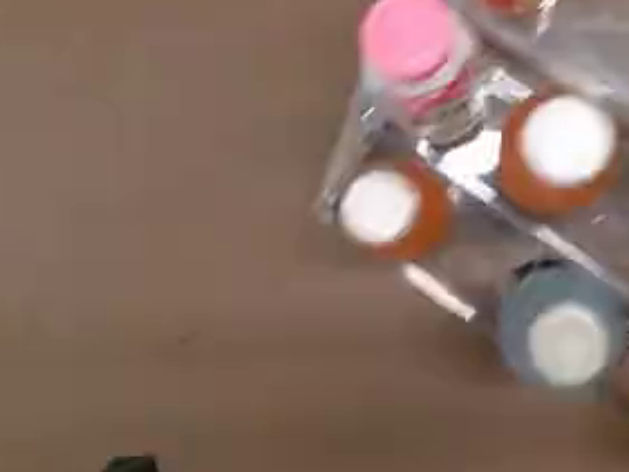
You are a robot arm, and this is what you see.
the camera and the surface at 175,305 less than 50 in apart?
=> Yes.
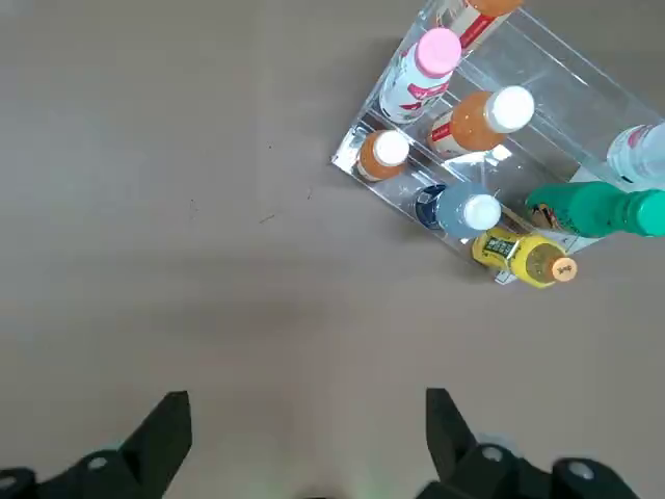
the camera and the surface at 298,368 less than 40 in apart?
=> Yes.
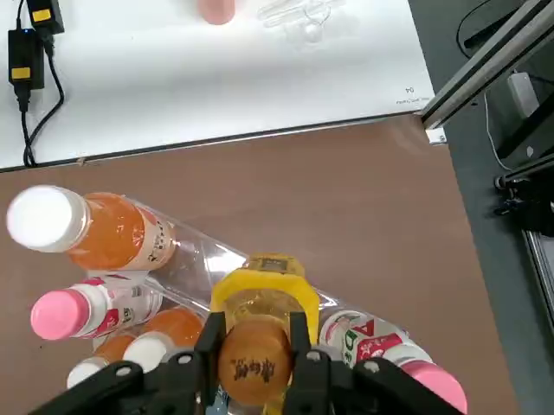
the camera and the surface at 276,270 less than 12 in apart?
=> Yes.
